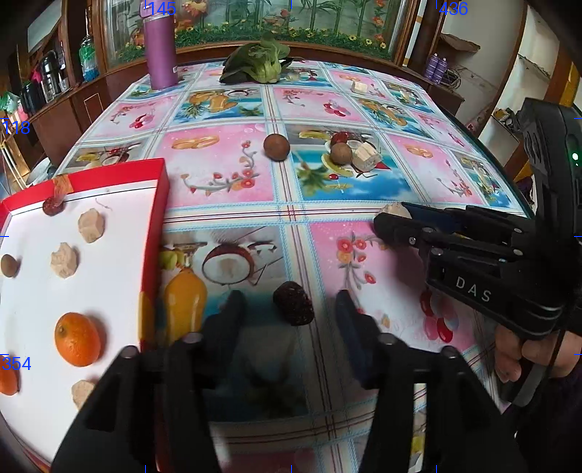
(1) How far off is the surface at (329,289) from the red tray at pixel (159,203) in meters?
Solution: 0.132 m
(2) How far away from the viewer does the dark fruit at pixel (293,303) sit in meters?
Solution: 0.122 m
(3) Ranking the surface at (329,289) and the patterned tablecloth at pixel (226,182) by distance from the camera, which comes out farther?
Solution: the patterned tablecloth at pixel (226,182)
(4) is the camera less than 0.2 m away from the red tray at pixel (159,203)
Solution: yes
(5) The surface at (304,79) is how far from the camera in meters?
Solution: 0.372 m
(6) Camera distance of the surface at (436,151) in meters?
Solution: 0.274 m
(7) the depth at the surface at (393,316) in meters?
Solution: 0.130 m
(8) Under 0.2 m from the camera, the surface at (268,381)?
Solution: yes
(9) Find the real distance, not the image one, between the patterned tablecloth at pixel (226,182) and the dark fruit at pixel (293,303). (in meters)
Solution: 0.117 m
